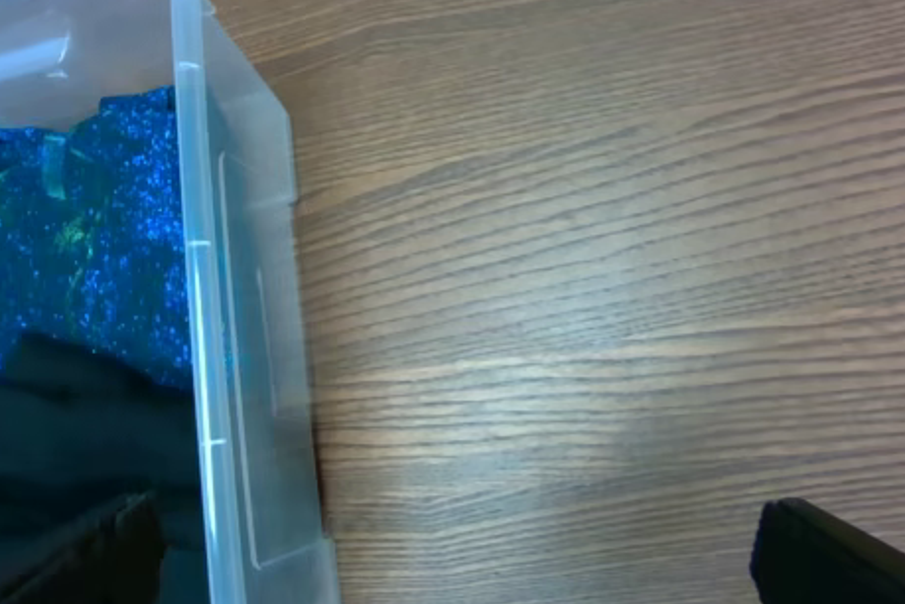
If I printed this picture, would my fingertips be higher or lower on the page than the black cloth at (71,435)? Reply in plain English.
The fingertips are lower in the picture.
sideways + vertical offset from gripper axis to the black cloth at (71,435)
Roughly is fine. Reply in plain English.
It's 21 cm left and 14 cm down in the gripper's frame.
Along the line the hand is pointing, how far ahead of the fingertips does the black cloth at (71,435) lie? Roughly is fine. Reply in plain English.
It's 21 cm.
